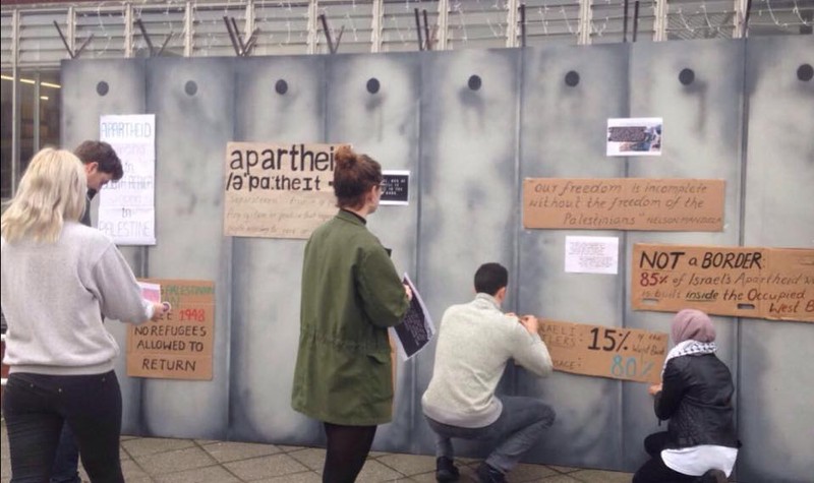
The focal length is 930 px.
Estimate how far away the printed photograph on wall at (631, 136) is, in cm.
503.9
